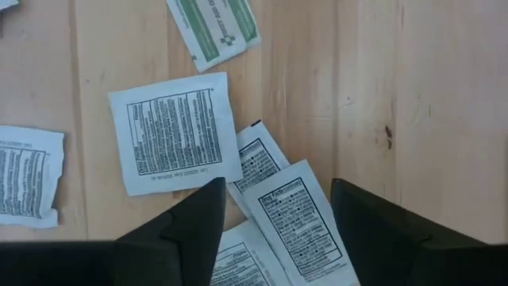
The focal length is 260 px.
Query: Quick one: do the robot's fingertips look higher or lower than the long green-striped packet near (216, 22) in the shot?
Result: The robot's fingertips are lower in the shot.
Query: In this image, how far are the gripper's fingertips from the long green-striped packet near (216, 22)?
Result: 7.7 cm, roughly.
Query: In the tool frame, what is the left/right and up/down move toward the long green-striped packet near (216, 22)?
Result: It's 2.7 cm to the left and 6.6 cm up in the gripper's frame.
